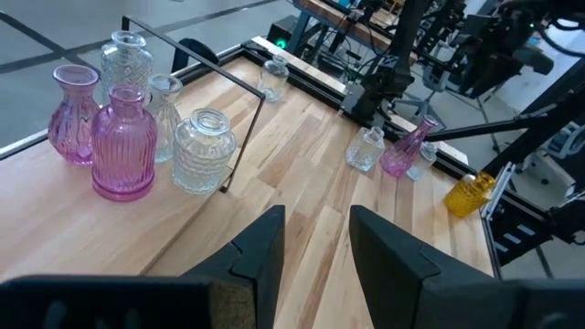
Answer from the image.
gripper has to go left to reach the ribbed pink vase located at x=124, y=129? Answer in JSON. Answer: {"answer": true}
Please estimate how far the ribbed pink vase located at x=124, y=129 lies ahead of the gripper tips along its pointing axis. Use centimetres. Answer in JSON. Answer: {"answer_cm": 18.5}
